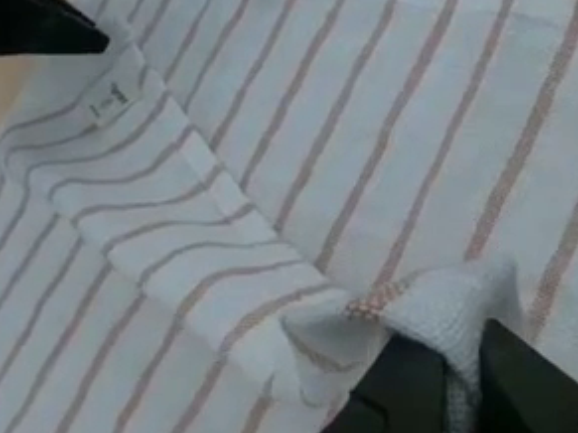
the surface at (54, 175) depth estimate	39.8 cm
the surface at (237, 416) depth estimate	26.9 cm
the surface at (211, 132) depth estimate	34.5 cm
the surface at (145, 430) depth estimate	29.3 cm
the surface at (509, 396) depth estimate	7.1 cm
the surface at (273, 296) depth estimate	27.0 cm
